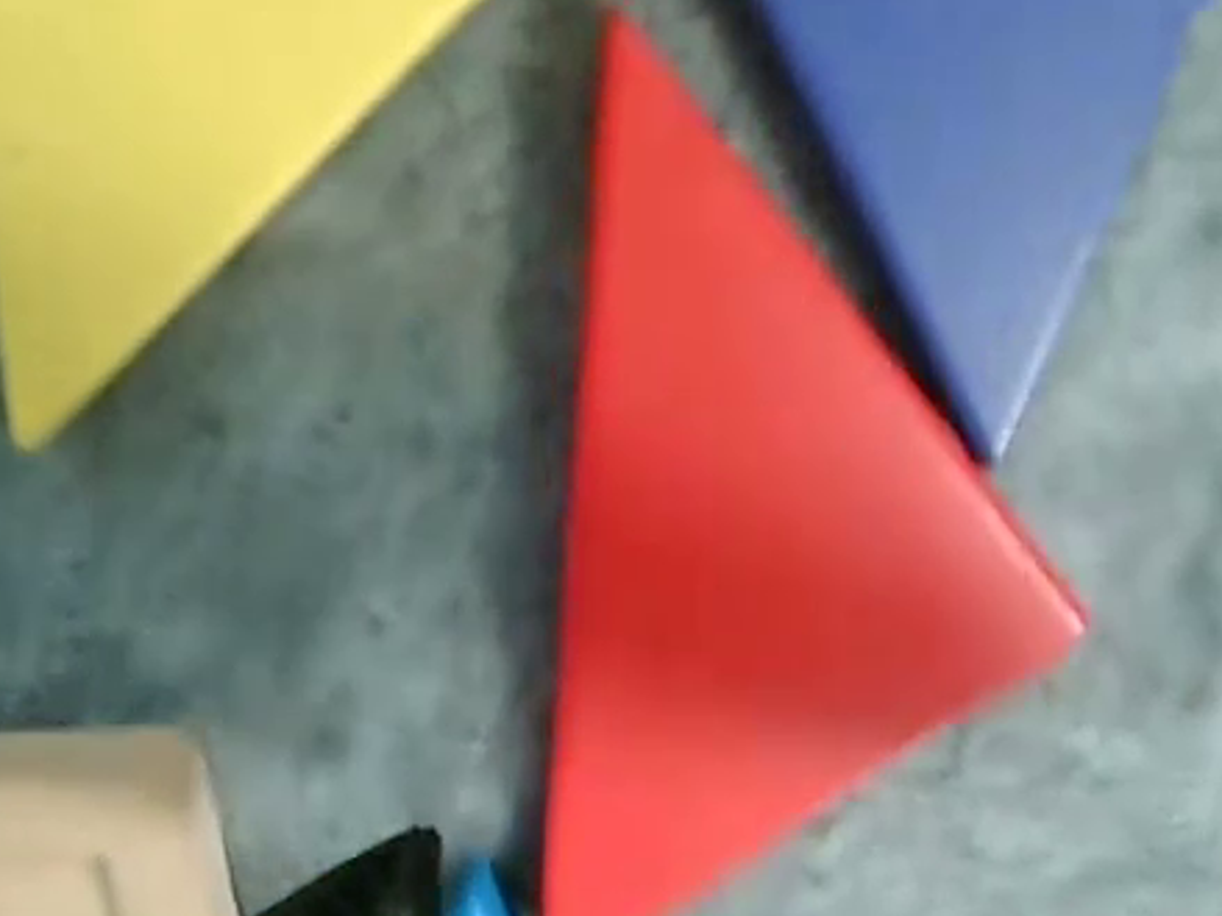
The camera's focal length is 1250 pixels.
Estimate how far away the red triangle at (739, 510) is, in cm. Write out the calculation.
Real size ≈ 4.0 cm
Endpoints: (570, 498), (1020, 530)
Size in pixels = √((1020 - 570)² + (530 - 498)²) = 451 px
Distance from the camera = focal length × real size / size in pixels = 1250 × 4.0 / 451 = 11.1 cm
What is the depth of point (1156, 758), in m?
0.133
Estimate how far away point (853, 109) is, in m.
0.096
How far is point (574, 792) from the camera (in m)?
0.124
